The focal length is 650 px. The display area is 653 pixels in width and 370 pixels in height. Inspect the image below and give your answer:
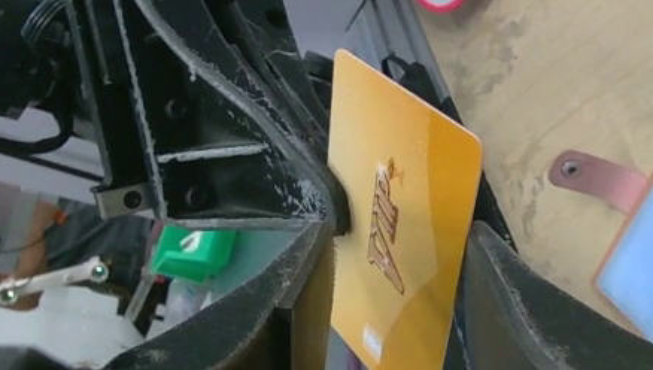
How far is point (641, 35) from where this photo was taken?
1.103 feet

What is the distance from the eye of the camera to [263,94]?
187 mm

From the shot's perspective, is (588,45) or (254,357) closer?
(254,357)

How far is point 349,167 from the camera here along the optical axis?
162mm

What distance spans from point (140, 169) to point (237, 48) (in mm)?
61

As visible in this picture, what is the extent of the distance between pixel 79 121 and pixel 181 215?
0.108 metres

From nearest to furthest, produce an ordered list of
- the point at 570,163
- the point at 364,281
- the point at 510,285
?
the point at 510,285, the point at 364,281, the point at 570,163

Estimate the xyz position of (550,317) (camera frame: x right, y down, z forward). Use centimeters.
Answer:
(3.1, 1.8, 8.6)

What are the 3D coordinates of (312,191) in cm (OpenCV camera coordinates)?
(-0.3, 0.2, 17.2)

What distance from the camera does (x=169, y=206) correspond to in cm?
22.0

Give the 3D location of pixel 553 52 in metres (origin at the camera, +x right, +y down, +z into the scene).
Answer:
(0.148, -0.086, 0.405)

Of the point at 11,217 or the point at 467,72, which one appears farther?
the point at 11,217

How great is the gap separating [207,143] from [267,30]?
4.1 cm

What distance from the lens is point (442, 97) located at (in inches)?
20.60

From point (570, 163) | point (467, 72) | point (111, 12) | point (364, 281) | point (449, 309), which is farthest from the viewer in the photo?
point (467, 72)

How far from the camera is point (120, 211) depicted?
22.6cm

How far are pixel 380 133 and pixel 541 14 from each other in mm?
330

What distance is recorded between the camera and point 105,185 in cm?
23.1

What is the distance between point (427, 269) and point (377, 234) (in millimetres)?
18

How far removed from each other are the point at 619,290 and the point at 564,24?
0.188 metres

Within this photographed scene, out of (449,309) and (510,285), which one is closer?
(510,285)

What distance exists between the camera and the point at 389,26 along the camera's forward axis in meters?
0.662

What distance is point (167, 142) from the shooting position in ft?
0.717
